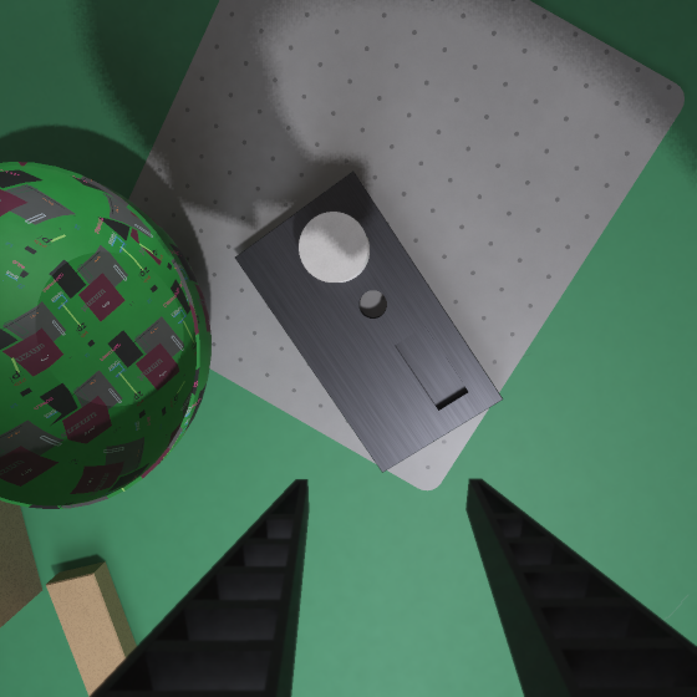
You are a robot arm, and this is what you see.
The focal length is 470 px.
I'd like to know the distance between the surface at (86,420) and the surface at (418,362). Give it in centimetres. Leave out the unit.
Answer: 21.1
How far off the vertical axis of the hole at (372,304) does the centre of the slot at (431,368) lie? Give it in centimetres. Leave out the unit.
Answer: 5.0
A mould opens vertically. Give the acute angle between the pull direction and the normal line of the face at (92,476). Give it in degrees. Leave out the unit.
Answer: 69
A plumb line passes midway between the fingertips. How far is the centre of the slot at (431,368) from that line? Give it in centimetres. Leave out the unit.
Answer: 2.5
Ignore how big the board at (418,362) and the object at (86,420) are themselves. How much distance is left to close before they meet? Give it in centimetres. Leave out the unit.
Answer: 2.8
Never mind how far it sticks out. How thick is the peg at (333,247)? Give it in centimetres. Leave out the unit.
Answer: 3.6
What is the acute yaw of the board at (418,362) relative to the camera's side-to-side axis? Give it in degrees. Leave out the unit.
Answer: 56
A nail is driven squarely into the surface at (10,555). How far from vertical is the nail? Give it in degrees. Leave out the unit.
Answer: 90
